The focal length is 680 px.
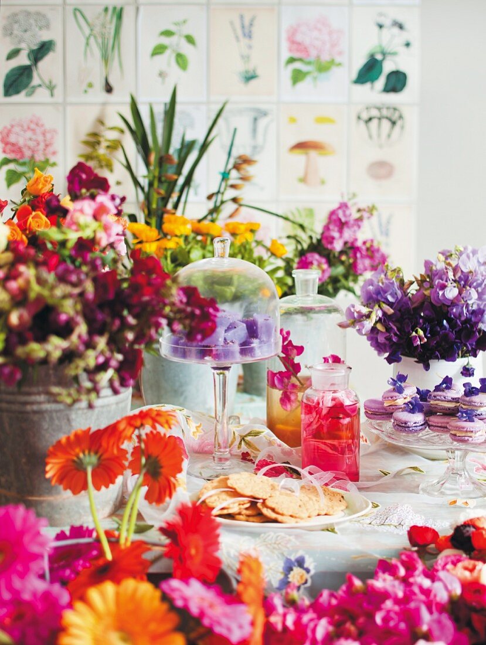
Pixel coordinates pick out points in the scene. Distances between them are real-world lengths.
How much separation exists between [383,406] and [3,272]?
644mm

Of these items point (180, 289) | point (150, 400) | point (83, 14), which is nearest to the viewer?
point (180, 289)

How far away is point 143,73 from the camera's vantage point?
306cm

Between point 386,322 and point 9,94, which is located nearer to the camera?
point 386,322

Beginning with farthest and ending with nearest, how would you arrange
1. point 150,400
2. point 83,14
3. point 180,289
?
point 83,14, point 150,400, point 180,289

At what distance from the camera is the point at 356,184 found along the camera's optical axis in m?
3.11

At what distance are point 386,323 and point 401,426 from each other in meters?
0.23

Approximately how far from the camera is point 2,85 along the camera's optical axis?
307 cm

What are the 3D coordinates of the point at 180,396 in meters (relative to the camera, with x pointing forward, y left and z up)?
(1.47, 0.13, -0.16)

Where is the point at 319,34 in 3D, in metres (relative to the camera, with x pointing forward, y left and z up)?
(3.03, -0.34, 1.28)

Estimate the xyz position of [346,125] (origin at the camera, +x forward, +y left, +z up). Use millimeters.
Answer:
(3072, -467, 888)

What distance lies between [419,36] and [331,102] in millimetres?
489

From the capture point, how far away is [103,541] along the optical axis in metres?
0.72

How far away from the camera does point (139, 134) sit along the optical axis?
2080 millimetres

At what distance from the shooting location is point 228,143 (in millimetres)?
3104

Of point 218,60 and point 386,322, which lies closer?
point 386,322

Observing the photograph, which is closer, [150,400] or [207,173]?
[150,400]

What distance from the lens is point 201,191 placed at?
10.2 ft

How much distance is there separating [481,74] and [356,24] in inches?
24.0

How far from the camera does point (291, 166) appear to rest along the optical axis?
310cm

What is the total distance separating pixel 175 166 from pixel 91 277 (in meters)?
2.41

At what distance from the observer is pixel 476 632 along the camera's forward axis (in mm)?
692

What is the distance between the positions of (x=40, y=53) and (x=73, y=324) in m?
2.76
